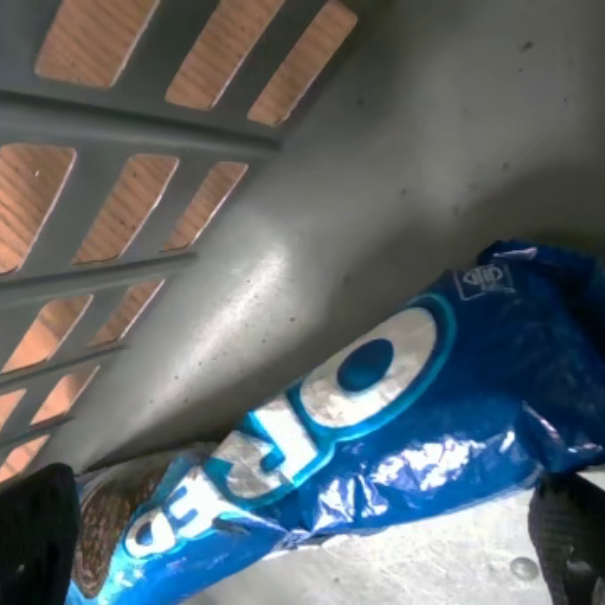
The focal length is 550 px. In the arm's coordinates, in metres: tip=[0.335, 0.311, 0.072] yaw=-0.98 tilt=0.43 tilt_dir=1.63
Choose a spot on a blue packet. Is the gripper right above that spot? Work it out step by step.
Blue packet: pixel (399, 419)
Going straight down, the gripper lands at: (302, 489)
Error right in the image ≈ 0.016 m
Error up in the image ≈ 0.015 m
Image right, in the arm's axes = (cos(yaw), sin(yaw)) = (cos(-0.98), sin(-0.98)) = (0.557, -0.830)
Image up, in the arm's axes = (-sin(yaw), cos(yaw)) = (0.830, 0.557)
Move = error right × image right + error up × image up = 0.016 × (0.557, -0.830) + 0.015 × (0.830, 0.557) = (0.021, -0.005) m
New position = tip + move = (0.335, 0.311) + (0.021, -0.005) = (0.356, 0.306) m
Distance to move = √(0.021² + (-0.005)²) = 0.022 m
Lined up (within 0.02 m)? 0.022 ≥ 0.02, so no
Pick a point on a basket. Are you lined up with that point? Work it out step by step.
Basket: pixel (12, 288)
Going straight down, the gripper lands at: (302, 489)
Error right in the image ≈ -0.055 m
Error up in the image ≈ 0.033 m
Image right, in the arm's axes = (cos(yaw), sin(yaw)) = (cos(-0.98), sin(-0.98)) = (0.557, -0.830)
Image up, in the arm's axes = (-sin(yaw), cos(yaw)) = (0.830, 0.557)
Move = error right × image right + error up × image up = -0.055 × (0.557, -0.830) + 0.033 × (0.830, 0.557) = (-0.003, 0.064) m
New position = tip + move = (0.335, 0.311) + (-0.003, 0.064) = (0.332, 0.375) m
Distance to move = √((-0.003)² + 0.064²) = 0.064 m
Lined up (within 0.02 m)? 0.064 ≥ 0.02, so no
